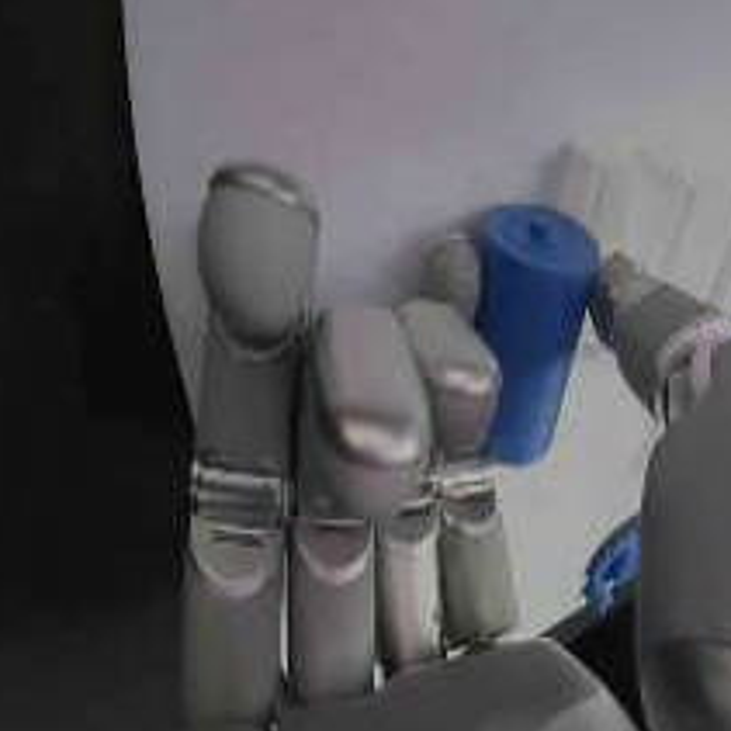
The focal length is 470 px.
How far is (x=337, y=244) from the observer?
12.1 centimetres

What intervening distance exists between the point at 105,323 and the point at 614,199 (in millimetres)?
147

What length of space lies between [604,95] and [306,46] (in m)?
0.086

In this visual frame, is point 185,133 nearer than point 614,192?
Yes

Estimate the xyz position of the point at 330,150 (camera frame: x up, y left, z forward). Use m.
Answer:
(0.040, 0.009, 0.108)

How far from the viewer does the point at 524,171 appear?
0.407 feet

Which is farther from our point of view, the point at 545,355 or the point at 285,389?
the point at 545,355

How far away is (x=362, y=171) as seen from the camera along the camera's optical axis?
112mm

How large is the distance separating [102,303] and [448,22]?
3.89 inches

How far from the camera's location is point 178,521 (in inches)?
6.00

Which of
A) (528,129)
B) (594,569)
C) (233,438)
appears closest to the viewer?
(233,438)

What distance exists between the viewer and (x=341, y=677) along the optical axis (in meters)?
0.088

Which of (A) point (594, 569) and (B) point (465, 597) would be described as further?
(A) point (594, 569)

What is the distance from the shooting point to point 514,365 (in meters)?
0.127

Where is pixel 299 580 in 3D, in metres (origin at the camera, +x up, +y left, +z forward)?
(-0.033, 0.014, 0.090)

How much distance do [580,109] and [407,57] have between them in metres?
0.055

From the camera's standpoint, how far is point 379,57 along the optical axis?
9.9cm

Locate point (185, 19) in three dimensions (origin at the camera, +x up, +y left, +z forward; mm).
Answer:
(54, 40, 85)

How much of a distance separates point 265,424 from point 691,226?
0.171 meters

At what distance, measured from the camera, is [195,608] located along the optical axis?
81 millimetres

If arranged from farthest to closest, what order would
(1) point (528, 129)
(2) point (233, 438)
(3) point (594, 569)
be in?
1. (3) point (594, 569)
2. (1) point (528, 129)
3. (2) point (233, 438)

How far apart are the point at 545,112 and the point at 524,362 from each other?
0.057m

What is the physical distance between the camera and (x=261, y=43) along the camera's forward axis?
91 mm
